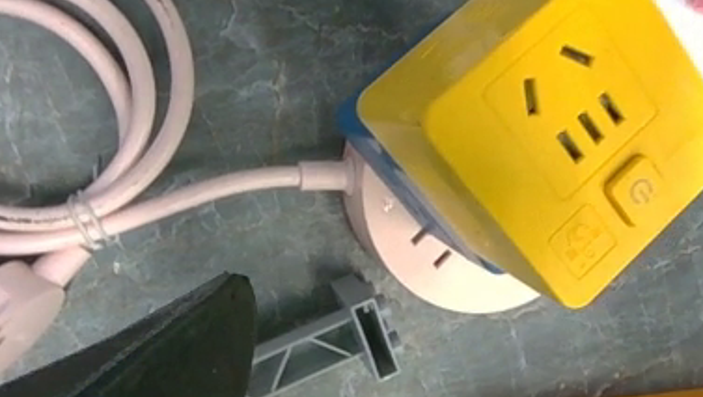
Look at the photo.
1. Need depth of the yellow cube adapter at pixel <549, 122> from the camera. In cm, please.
16.6cm.
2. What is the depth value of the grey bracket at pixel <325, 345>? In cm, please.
30.3cm.
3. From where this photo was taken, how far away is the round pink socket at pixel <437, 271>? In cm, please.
29.6cm.
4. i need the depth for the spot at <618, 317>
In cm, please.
35.5cm.
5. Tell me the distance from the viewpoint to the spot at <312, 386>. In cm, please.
32.4cm.
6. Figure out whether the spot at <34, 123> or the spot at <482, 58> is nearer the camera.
The spot at <482, 58>.
